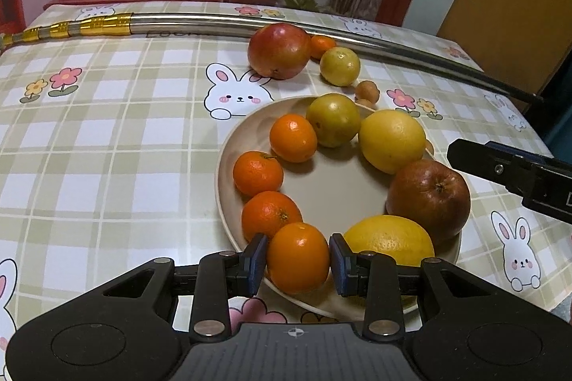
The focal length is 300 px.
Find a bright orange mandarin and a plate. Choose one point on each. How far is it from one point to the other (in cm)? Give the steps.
Bright orange mandarin: pixel (267, 212), depth ~ 17.1 cm
Plate: pixel (336, 189), depth ~ 23.8 cm
Difference in the image plane ~ 5.0 cm
Depth difference = 23.8 - 17.1 = 6.7 cm
Total distance = sqrt(difference in the image plane**2 + depth difference**2) = sqrt(5.0**2 + 6.7**2) = 8.4 cm
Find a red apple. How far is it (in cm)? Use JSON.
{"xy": [279, 50], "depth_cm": 28.2}
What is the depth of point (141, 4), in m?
0.387
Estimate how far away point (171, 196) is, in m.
0.201
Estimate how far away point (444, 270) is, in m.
0.084
